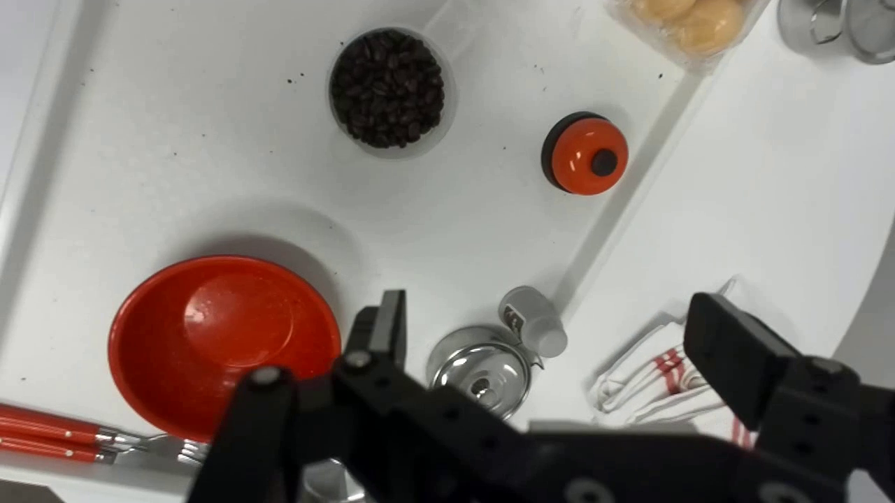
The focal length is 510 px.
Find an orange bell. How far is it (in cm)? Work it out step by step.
Pixel: (589, 155)
Edge pixels: (577, 194), (601, 118)
Span in pixels = √((601 - 577)² + (194 - 118)²) = 80 px
Physical span ≈ 6.3 cm
Depth = focal length · physical span / span in pixels = 510 · 6.3 / 80 = 40.2 cm
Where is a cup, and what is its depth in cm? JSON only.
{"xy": [387, 89], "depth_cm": 36.1}
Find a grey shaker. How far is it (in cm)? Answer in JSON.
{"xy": [533, 320], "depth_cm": 44.2}
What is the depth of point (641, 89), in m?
0.437
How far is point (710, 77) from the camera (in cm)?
43.8
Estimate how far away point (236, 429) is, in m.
0.094
